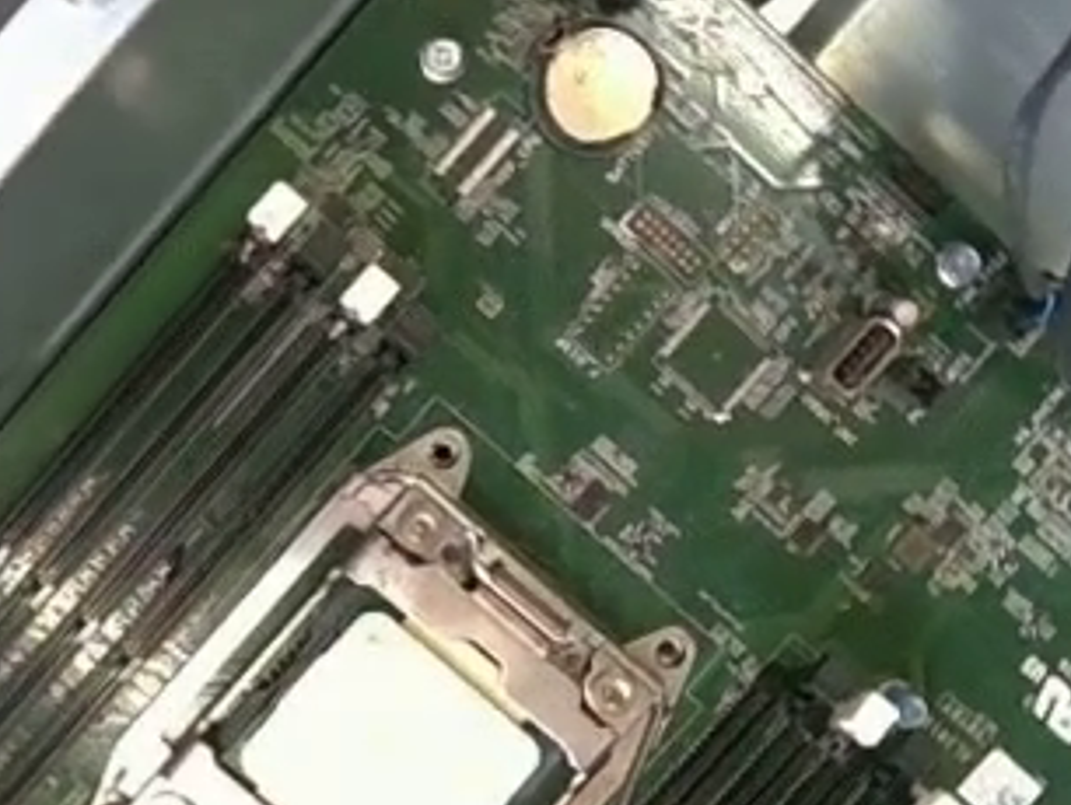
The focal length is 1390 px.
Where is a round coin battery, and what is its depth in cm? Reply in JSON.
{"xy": [593, 82], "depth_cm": 24.3}
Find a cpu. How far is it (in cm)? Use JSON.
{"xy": [386, 740], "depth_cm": 25.0}
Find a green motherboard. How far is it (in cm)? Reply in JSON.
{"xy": [817, 397], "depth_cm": 25.6}
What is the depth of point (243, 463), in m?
0.251
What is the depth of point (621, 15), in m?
0.248
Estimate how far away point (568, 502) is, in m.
0.256
